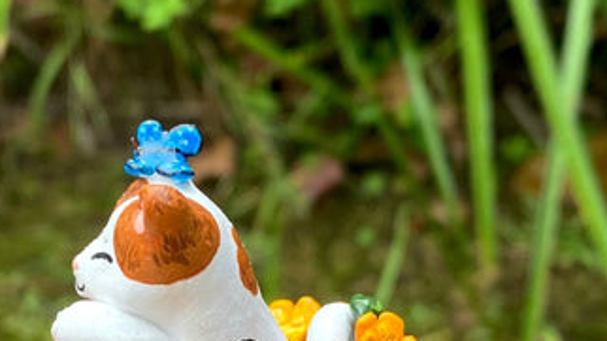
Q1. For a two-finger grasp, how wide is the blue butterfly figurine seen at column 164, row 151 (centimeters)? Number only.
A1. 1.1

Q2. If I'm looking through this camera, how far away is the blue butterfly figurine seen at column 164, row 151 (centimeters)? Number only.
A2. 21.9

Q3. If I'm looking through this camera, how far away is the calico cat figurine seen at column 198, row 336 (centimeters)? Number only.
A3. 22.2

